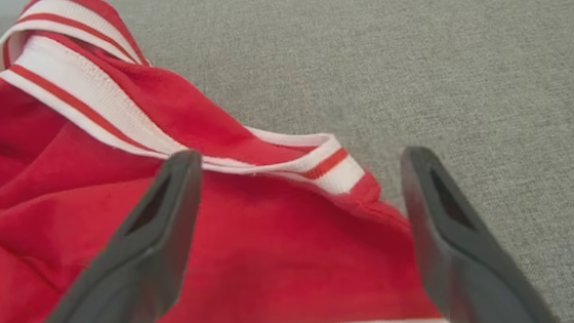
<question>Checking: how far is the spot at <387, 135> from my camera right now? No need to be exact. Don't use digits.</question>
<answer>Two hundred twelve millimetres.</answer>
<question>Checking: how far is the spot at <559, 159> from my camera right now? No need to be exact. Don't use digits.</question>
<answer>One hundred ninety millimetres.</answer>
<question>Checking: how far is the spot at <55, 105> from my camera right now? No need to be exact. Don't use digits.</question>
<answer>One hundred seventy-five millimetres.</answer>
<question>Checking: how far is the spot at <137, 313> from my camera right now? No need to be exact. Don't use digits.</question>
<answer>Seventy-eight millimetres.</answer>
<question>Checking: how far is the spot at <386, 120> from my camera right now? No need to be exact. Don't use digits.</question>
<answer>Two hundred eighteen millimetres.</answer>
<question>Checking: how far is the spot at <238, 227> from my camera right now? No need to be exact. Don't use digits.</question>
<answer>One hundred sixty millimetres.</answer>
